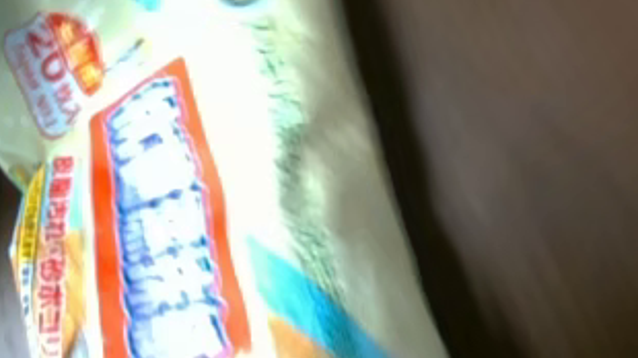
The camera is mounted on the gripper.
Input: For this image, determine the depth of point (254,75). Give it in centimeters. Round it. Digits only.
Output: 17
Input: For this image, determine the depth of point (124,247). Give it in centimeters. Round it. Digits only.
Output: 17
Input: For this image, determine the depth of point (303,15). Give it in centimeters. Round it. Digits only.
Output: 18
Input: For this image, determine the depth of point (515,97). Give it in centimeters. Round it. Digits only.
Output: 19
